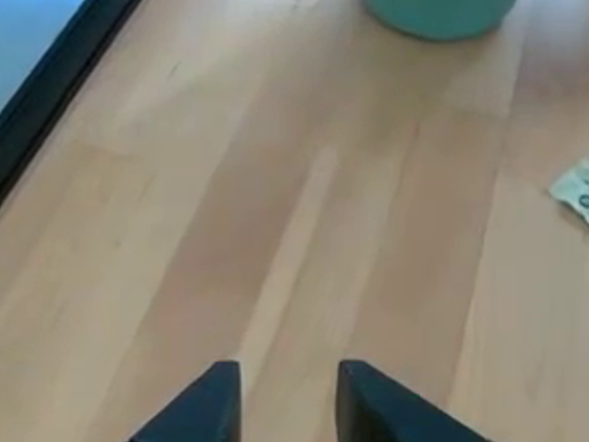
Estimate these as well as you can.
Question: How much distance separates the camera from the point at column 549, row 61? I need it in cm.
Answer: Seen from the camera, the point at column 549, row 61 lies at a depth of 41.3 centimetres.

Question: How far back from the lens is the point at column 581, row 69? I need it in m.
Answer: The z-distance from the camera to the point at column 581, row 69 is 0.409 metres.

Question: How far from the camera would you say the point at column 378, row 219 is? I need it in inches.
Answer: From where the picture was taken, the point at column 378, row 219 is about 13.3 inches away.

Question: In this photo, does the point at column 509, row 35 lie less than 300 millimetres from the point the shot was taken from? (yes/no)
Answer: no

